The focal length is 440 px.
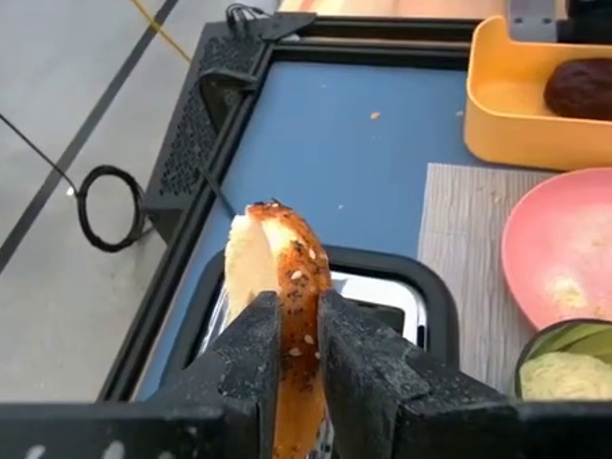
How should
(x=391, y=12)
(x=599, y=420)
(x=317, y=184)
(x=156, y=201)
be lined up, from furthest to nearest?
(x=156, y=201)
(x=391, y=12)
(x=317, y=184)
(x=599, y=420)

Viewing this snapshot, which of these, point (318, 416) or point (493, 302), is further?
point (493, 302)

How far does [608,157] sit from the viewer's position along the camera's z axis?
395 mm

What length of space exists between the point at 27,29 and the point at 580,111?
2740mm

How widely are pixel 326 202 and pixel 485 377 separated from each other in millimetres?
213

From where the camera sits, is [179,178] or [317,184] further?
[179,178]

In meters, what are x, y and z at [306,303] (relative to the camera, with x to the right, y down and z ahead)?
(0.000, 0.018, 0.108)

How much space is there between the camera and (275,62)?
57.7cm

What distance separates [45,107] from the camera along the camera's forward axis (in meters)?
1.90

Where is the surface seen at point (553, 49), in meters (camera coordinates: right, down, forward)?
(0.247, -0.181, 0.466)

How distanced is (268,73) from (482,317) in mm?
386

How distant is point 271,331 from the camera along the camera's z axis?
82 millimetres

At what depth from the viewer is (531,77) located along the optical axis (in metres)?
0.49

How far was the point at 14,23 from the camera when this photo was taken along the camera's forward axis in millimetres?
2320

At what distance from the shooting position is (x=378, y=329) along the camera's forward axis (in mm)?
84

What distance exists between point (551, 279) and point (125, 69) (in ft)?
6.82

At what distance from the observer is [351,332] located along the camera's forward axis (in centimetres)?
8.3

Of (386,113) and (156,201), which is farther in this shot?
(156,201)

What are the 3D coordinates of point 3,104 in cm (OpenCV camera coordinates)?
(-143.4, -59.2, 194.6)

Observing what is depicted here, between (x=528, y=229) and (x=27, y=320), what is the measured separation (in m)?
1.49

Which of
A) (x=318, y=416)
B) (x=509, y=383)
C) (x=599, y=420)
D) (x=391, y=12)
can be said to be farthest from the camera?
(x=391, y=12)

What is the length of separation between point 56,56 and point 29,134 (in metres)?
0.54

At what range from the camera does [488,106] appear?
494 millimetres
